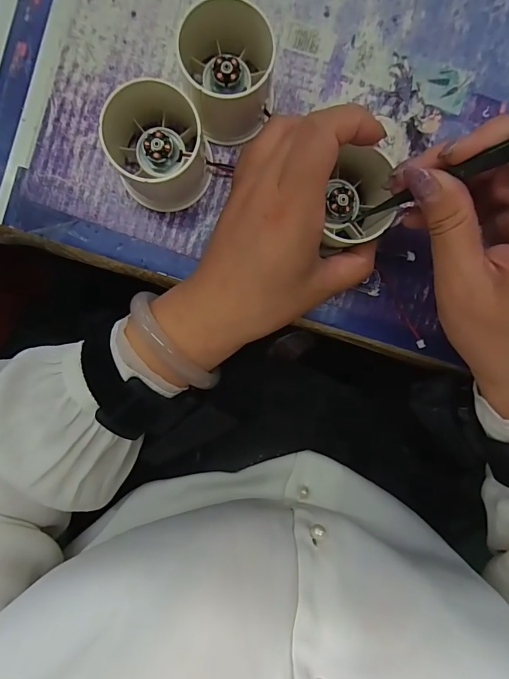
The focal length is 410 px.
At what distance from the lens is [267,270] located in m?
0.201

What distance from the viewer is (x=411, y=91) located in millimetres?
261

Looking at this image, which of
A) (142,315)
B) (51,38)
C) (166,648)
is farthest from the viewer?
(51,38)

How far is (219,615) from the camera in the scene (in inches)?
7.02

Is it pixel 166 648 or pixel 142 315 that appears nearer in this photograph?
pixel 166 648

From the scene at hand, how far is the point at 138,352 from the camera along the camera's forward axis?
0.220 meters

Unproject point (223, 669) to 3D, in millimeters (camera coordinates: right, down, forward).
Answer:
(-13, 132, 164)

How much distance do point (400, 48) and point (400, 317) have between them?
169 millimetres

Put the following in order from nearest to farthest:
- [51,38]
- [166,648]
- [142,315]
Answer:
[166,648] → [142,315] → [51,38]

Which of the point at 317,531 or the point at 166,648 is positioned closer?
the point at 166,648

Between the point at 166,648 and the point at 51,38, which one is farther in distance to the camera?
the point at 51,38

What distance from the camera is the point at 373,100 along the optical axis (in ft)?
0.848

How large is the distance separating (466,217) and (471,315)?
4.3 centimetres

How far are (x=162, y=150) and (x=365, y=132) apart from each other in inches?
4.25

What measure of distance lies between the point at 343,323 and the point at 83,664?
0.211 m

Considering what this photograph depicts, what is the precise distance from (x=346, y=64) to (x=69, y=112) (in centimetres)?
17.5

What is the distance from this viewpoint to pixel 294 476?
301mm

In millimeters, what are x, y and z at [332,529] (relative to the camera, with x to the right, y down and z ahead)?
(44, 108, 232)

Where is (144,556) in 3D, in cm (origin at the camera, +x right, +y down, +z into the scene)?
(-5.0, 9.8, 18.6)

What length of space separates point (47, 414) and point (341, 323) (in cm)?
18.3

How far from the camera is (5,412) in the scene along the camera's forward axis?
0.734 feet

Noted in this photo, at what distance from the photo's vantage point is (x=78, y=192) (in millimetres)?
252

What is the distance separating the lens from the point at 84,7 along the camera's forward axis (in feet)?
0.814
